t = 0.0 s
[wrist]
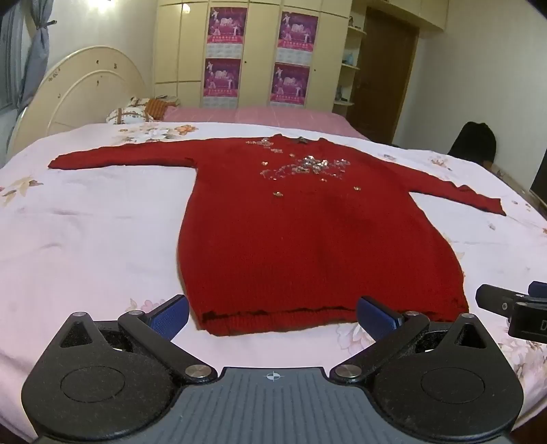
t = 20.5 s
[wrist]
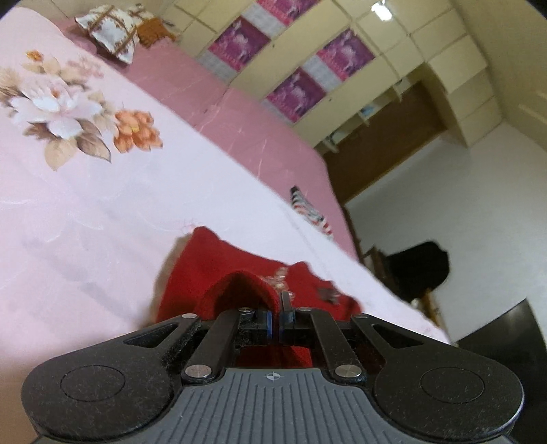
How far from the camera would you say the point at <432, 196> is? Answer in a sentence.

Its depth is about 2.633 m.

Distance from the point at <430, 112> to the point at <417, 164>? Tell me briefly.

About 0.769 m apart.

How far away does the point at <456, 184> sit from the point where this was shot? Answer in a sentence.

It's roughly 2.392 m from the lens.

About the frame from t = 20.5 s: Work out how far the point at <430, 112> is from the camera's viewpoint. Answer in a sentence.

The point at <430, 112> sits about 2.593 m away.

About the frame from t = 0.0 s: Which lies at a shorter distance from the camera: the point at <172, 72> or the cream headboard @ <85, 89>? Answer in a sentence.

The cream headboard @ <85, 89> is closer to the camera.

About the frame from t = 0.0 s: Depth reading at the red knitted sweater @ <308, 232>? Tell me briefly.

About 0.369 m from the camera.

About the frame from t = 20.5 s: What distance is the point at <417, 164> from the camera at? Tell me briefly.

Estimated at 3.015 m.

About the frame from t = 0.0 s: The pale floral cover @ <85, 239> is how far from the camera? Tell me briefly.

Around 0.291 m.

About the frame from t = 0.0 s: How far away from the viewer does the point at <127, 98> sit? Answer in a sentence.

I'd say 1.728 m.

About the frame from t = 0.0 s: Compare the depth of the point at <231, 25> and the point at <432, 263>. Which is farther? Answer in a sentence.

The farther one is the point at <231, 25>.

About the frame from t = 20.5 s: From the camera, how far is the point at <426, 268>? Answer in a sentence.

The point at <426, 268> sits about 2.198 m away.

